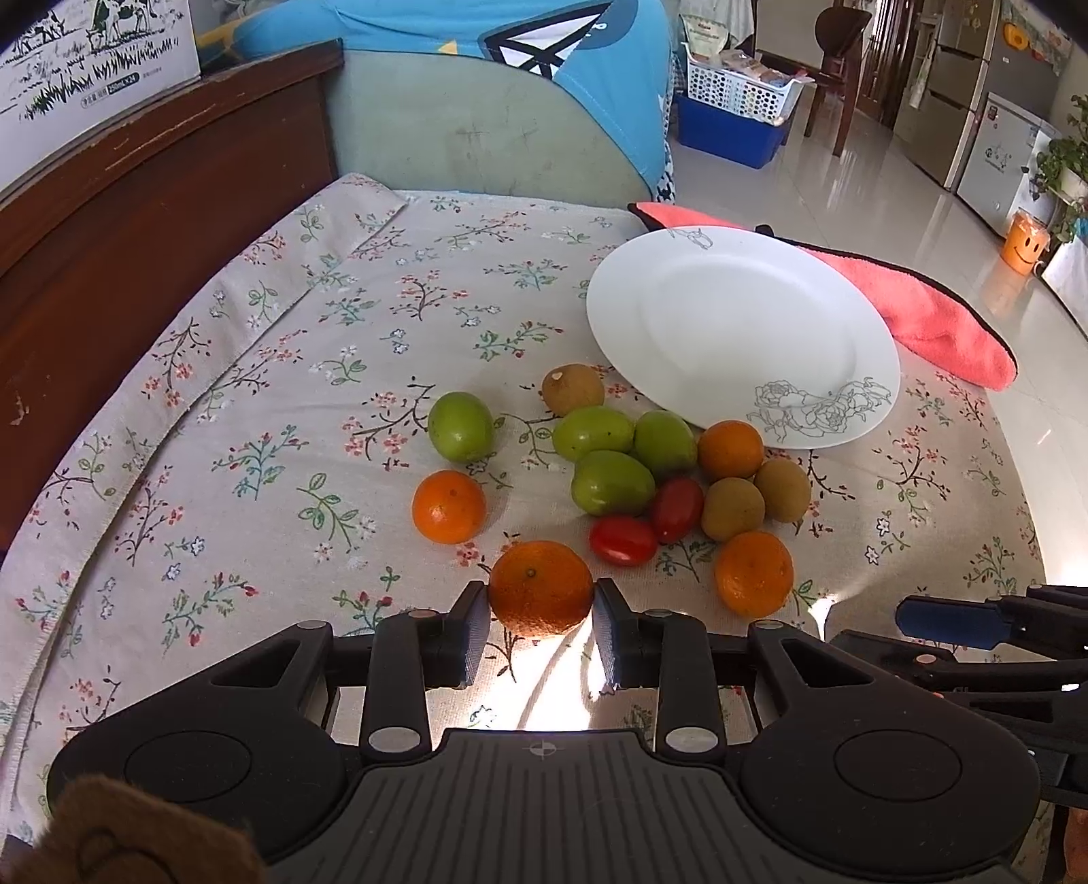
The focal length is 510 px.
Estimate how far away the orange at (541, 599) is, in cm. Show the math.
Real size ≈ 2.9 cm
Endpoints: (541, 540), (541, 638)
Size in pixels = 638 − 540 = 98 px
Distance from the camera = focal length × real size ÷ size in pixels = 510 × 2.9 ÷ 98 = 15.1 cm
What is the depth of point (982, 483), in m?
0.240
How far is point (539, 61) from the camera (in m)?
0.324
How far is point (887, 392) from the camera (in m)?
0.250
